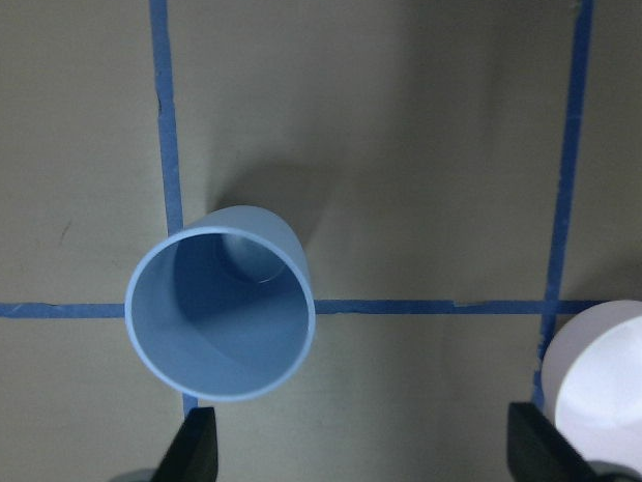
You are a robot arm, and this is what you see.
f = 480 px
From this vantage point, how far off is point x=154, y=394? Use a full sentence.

In this image, the depth of point x=154, y=394 is roughly 32.4 centimeters.

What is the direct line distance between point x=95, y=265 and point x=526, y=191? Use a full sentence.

Point x=526, y=191 lies at a distance from point x=95, y=265 of about 26.9 centimeters.

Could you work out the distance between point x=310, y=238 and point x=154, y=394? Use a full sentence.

The 3D distance between point x=310, y=238 and point x=154, y=394 comes to 15.1 centimeters.

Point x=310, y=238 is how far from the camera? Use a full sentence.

Relative to the camera, point x=310, y=238 sits at a depth of 29.7 centimeters.

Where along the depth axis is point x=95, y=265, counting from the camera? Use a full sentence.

Measured from the camera, point x=95, y=265 is 29.9 centimeters away.

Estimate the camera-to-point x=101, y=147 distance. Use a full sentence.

Point x=101, y=147 sits 28.0 centimeters from the camera.

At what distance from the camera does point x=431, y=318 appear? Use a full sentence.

From where the picture was taken, point x=431, y=318 is about 31.3 centimeters away.

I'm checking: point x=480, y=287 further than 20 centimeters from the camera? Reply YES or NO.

YES

